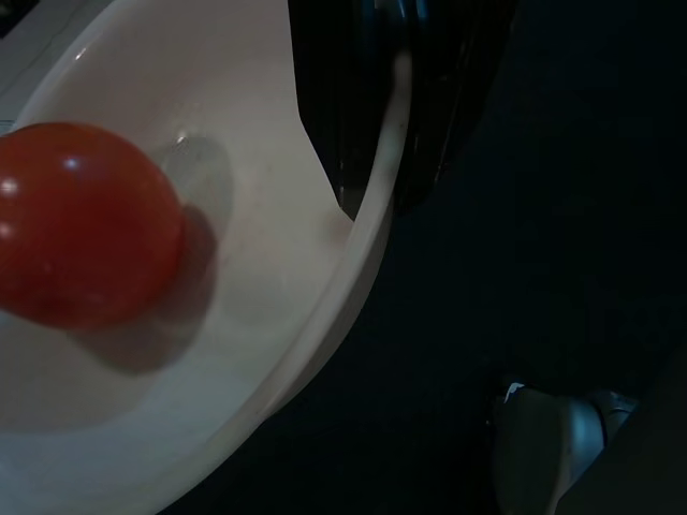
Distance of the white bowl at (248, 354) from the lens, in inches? 4 inches
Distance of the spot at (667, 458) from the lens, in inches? 3 inches
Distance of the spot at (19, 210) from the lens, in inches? 4 inches
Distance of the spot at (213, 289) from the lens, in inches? 5 inches
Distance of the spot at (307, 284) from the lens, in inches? 5 inches
